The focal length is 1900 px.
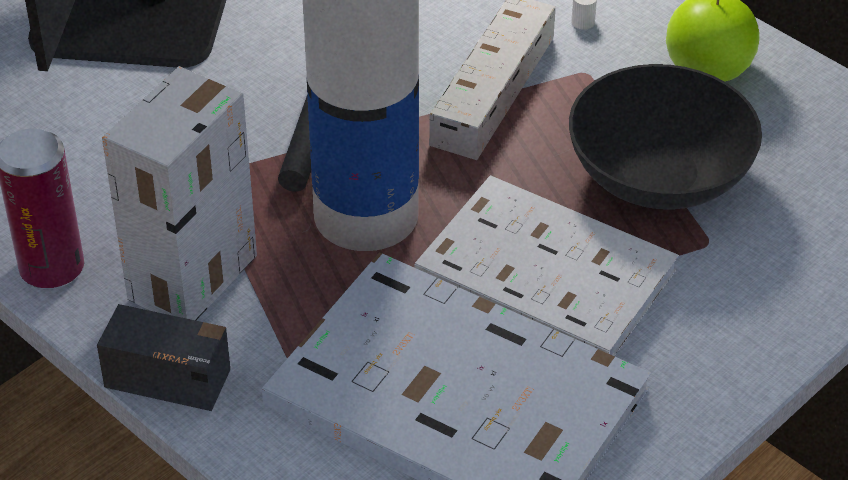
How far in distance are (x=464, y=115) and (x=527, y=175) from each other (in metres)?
0.075

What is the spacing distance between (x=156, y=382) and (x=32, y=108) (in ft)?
1.198

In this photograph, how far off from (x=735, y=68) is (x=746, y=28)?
0.036 meters

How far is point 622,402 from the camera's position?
142.9 centimetres

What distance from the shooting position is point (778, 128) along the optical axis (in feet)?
5.491

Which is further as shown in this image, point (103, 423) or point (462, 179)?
point (103, 423)

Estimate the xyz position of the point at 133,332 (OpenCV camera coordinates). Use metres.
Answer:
(-0.219, 0.070, 1.435)

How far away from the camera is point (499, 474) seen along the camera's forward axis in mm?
1381

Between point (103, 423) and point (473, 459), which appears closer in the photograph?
point (473, 459)

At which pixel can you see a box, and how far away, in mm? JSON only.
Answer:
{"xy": [164, 357], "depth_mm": 1417}

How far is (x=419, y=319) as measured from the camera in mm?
1487

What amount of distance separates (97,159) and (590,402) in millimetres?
498

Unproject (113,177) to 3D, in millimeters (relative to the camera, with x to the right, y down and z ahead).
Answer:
(-233, -47, 1424)

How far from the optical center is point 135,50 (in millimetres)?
1729

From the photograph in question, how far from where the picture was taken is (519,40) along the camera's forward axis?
1.695m

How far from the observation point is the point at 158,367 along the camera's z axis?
1.426 meters

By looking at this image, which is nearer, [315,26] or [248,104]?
[315,26]

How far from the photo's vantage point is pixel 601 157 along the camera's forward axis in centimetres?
163.0
